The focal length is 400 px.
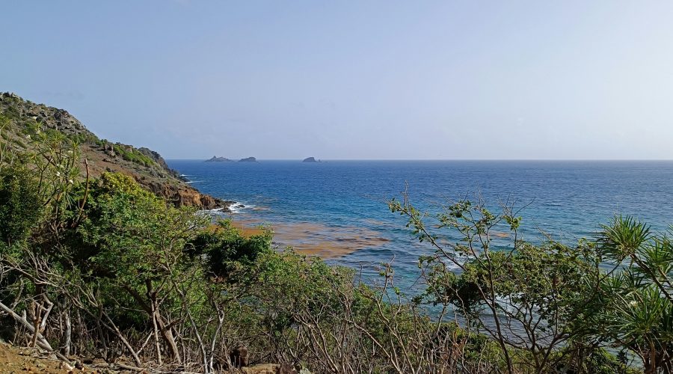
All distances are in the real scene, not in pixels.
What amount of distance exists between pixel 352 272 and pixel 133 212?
674 centimetres

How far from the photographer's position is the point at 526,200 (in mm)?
68500

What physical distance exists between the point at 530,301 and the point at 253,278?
7281 mm

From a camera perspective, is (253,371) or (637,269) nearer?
(637,269)

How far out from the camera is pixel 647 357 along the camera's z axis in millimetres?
7949

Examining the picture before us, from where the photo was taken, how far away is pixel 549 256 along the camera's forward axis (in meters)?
7.67

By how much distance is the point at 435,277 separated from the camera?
907 centimetres

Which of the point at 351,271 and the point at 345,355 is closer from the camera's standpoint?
the point at 345,355

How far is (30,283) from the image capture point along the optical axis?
11406 mm

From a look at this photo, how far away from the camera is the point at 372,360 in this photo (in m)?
8.27

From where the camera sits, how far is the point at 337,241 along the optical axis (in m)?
38.3

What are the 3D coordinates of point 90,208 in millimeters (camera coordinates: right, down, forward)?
(-7871, 683, 12953)

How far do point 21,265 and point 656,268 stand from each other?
13542 mm

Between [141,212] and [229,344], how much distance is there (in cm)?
474

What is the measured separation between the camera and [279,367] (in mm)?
8875

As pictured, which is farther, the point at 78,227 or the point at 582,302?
the point at 78,227

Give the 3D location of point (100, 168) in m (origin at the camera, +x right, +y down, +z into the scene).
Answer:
(-26.97, -2.09, 46.22)

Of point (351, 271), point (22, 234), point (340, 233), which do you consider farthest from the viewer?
point (340, 233)

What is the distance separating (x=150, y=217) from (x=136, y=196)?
4.46 metres

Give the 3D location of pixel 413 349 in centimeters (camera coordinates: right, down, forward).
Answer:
(130, 274, 681)

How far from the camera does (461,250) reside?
783 cm

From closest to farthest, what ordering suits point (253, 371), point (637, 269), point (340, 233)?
point (637, 269)
point (253, 371)
point (340, 233)

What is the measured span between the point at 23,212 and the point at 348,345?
9132 mm
